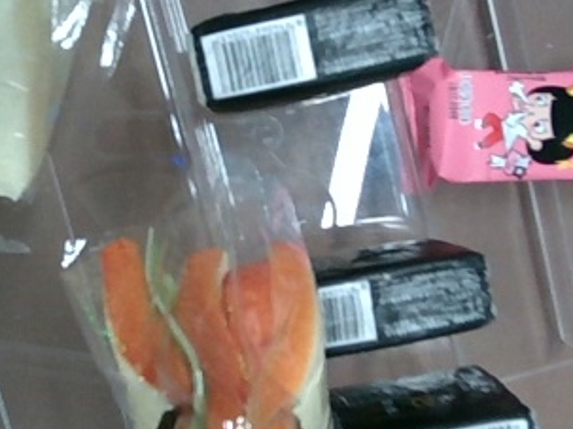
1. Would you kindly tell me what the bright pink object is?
It is a small pink package printed with a cartoon character who has black hair.
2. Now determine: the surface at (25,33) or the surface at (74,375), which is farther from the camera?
I think the surface at (74,375).
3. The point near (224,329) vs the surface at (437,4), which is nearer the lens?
The point near (224,329) is closest.
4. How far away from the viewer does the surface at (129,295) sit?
6.5 inches.
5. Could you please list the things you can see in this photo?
I can see three black boxes, a pink package with a cartoon character, a clear bag with orange and green contents, clear plastic, and part of a pale item at the left edge.
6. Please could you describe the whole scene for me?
Several packaged items lie among clear plastic on a brownish surface. A clear bag holding orange pieces and a green strand is at the lower left, with dark boxes beside and above it. A pink package sits at the upper right, and a pale wrapped item is partly visible at the upper left.
